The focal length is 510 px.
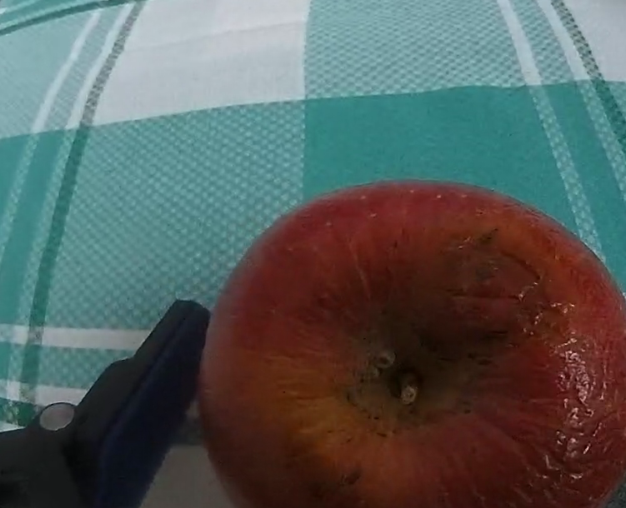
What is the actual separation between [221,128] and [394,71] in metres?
0.058

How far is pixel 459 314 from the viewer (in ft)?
0.224

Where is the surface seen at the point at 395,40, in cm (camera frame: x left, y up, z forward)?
(-2.6, 7.1, 16.0)

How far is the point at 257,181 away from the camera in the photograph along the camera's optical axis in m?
0.142

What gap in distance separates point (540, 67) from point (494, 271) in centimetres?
10.9

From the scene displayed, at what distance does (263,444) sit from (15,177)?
5.65 inches

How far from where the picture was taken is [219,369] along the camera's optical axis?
3.04 inches

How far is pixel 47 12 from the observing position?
212mm

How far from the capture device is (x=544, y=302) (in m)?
0.066

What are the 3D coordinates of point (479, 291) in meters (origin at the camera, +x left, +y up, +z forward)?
(-0.023, -0.006, 0.068)

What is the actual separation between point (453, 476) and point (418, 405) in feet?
0.036

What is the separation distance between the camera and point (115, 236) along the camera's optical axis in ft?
0.464

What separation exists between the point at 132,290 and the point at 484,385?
0.098 m

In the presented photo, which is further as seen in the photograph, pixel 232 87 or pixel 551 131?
pixel 232 87

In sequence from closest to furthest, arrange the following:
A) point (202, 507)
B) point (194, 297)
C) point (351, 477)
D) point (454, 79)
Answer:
point (351, 477), point (202, 507), point (194, 297), point (454, 79)

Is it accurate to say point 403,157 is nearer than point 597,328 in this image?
No

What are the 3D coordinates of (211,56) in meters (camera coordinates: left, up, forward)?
(0.038, 0.068, 0.171)

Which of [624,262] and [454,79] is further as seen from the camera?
[454,79]

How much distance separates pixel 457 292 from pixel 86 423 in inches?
2.50

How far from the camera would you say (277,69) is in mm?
162

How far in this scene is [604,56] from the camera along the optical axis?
0.471 feet

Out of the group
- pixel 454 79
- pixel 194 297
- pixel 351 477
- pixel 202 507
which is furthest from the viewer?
pixel 454 79

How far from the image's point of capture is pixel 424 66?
15.2cm
